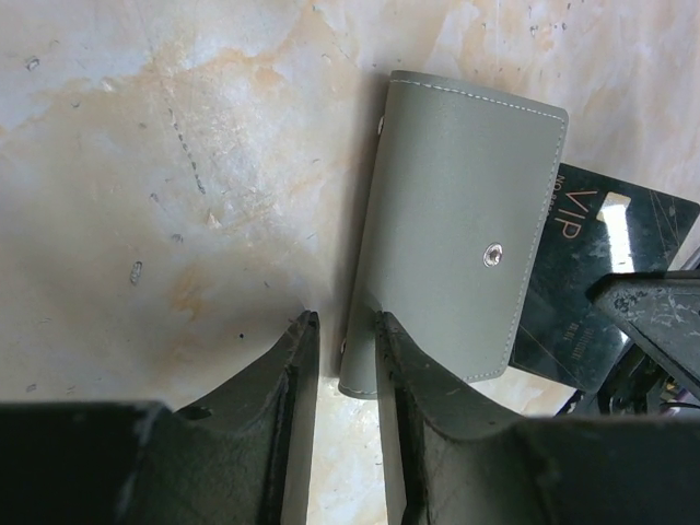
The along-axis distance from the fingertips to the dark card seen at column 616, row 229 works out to 4 cm.
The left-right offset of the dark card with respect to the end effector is 10 cm right.
